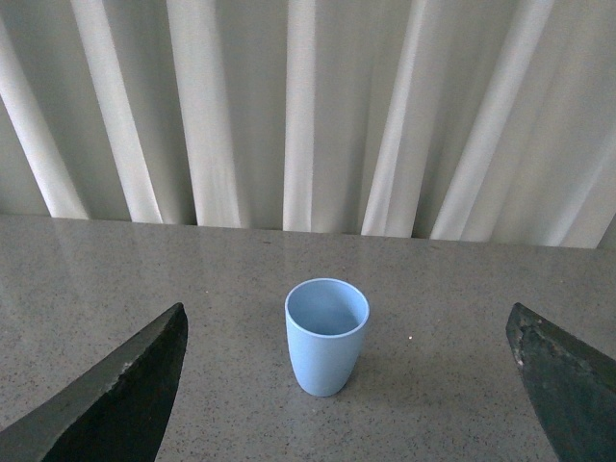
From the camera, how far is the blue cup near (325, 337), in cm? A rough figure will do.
~32 centimeters.
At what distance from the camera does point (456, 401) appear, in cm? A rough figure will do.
~39 centimeters.
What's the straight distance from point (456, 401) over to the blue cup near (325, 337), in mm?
~174 millimeters.
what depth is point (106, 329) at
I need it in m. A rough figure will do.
~0.46 meters.
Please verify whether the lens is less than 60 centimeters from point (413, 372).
Yes.
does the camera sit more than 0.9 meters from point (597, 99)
No.
